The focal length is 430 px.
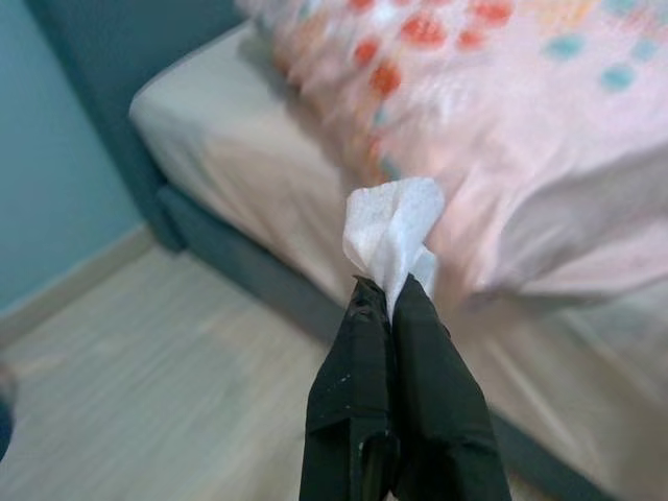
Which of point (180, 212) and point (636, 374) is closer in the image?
point (636, 374)

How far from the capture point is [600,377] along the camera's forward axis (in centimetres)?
38.1

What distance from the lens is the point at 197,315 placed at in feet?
2.892

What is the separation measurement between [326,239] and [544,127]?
0.286 meters

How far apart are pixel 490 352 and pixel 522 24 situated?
30.5 centimetres

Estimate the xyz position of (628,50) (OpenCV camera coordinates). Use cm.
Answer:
(21.9, -15.1, 32.5)

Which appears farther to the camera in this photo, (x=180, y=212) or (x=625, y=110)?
(x=180, y=212)

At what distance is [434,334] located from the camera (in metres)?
0.077

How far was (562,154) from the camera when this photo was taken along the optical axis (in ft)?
0.925

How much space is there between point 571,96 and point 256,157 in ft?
1.188

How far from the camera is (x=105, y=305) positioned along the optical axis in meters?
0.911

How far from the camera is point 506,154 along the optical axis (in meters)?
0.284

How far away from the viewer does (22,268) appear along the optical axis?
818 mm

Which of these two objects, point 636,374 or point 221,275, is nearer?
point 636,374

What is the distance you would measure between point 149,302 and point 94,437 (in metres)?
0.274

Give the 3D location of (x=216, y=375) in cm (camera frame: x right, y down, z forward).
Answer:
(-23.1, 23.6, 80.0)

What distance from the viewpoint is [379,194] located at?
0.110m
